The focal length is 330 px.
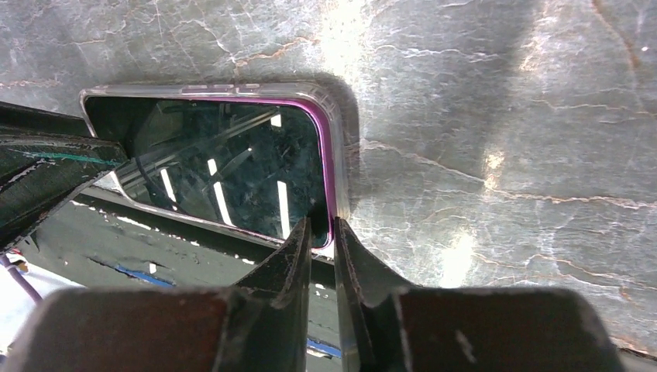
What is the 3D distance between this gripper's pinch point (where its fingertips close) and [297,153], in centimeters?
3.5

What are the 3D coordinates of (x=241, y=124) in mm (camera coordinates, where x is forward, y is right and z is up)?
(143, -37, 27)

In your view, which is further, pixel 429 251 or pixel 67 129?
pixel 67 129

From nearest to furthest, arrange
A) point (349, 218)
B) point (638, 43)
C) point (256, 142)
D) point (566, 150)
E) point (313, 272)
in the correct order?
1. point (638, 43)
2. point (566, 150)
3. point (256, 142)
4. point (349, 218)
5. point (313, 272)

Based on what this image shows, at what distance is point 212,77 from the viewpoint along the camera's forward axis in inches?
5.98

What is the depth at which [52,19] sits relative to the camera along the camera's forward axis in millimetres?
169

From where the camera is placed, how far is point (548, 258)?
138 millimetres

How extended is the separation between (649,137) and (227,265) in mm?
219

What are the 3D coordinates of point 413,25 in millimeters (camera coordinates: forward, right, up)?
(112, 29, 54)

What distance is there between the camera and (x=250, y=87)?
14.1cm

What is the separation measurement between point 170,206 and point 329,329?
128 mm

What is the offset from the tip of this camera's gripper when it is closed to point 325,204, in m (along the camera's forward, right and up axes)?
(-0.004, 0.001, 0.010)

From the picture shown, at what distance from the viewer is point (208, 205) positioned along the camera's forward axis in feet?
0.60

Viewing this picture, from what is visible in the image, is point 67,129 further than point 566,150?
Yes

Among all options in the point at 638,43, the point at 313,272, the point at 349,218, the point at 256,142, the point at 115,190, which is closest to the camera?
the point at 638,43

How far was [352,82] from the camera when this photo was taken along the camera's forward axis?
0.425 feet

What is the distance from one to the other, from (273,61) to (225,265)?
0.479ft

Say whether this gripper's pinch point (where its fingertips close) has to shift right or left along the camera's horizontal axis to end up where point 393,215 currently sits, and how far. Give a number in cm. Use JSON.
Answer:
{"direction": "right", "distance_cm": 3.3}

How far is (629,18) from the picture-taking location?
92 mm

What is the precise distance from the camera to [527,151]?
0.12m

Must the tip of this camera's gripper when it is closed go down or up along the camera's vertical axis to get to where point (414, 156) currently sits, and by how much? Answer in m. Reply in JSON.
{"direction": "up", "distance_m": 0.030}

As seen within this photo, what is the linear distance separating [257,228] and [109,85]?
0.11 metres

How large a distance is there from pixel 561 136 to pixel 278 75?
10.8 centimetres

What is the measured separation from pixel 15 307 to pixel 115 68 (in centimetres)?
41.2

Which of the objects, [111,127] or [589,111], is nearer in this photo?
[589,111]

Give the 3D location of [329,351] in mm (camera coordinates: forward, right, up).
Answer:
(230, 2, -114)

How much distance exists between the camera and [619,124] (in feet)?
0.34
